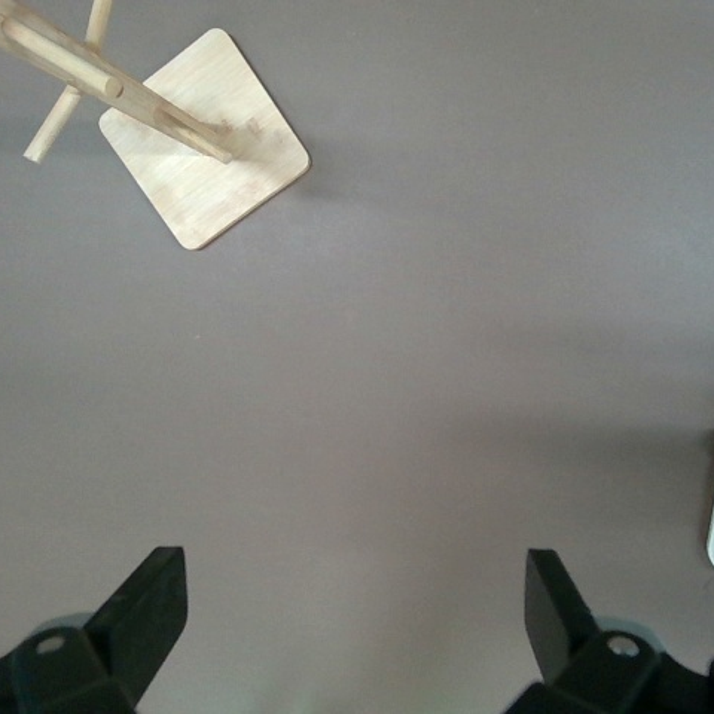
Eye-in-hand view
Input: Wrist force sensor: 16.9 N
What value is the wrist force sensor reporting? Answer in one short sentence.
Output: The wrist force sensor reads 16.9 N.
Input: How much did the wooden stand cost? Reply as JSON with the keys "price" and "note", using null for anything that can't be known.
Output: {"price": null, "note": "The price can't be told from the photo."}
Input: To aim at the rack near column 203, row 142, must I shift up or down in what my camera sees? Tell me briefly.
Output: Up, in the image.
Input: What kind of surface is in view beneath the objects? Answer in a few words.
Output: A plain, smooth grey surface
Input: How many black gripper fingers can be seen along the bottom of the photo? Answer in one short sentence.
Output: There are two black gripper fingers.
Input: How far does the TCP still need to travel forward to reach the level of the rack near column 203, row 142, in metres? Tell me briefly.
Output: Estimated 0.346 metres.
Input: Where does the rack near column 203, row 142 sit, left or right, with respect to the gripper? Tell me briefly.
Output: The rack near column 203, row 142? left.
